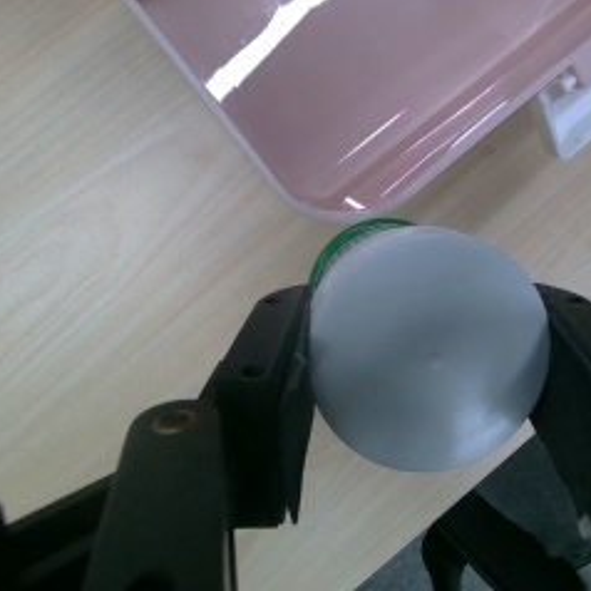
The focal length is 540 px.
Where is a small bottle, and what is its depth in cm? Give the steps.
Pixel: (428, 319)
Opposite edges: (423, 471), (433, 227)
Size in pixels = √((433 - 423)² + (471 - 227)²) = 244 px
Real size ≈ 4.1 cm
Depth = focal length · real size / size in pixels = 540 · 4.1 / 244 = 9.1 cm
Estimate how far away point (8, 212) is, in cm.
25.3
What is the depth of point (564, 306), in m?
0.093
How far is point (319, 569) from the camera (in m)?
0.319
